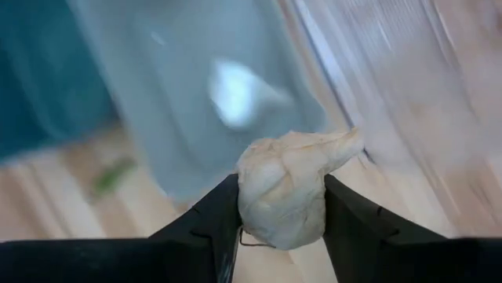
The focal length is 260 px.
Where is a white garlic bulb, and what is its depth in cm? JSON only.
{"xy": [285, 164], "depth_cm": 9.4}
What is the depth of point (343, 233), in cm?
8.3
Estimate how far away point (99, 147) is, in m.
0.27
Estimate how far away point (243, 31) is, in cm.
24.6
